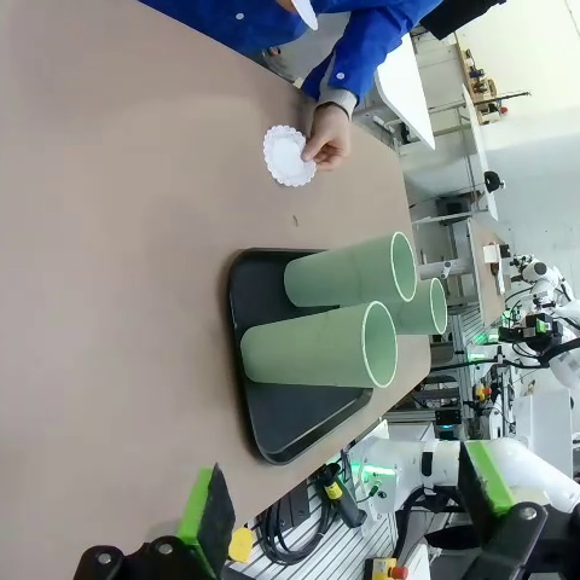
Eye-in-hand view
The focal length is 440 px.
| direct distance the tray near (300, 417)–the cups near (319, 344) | 7.5 inches |
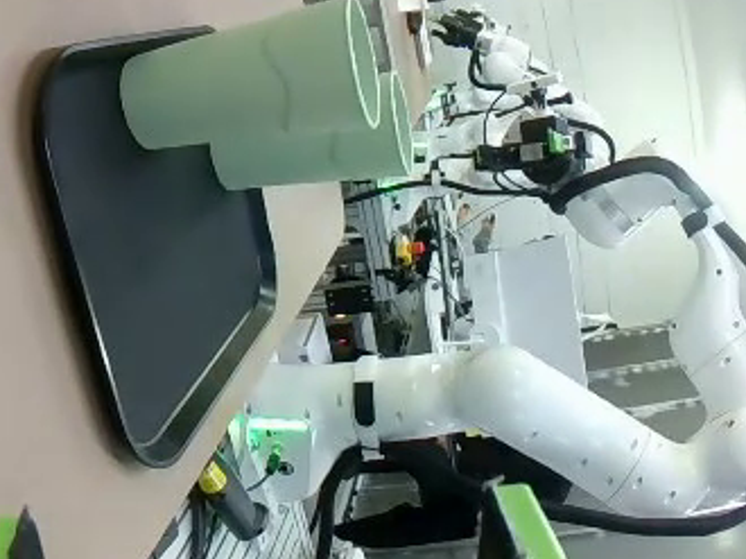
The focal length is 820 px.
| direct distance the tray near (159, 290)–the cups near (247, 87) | 6.0 inches |
